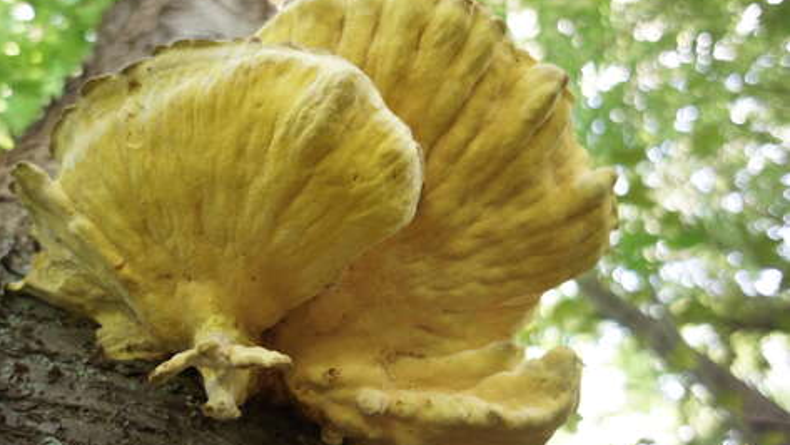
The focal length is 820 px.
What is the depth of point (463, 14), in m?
0.466
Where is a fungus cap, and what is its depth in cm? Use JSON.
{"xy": [214, 203], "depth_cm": 41.6}
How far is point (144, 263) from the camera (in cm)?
43.4
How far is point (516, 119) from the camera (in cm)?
46.0
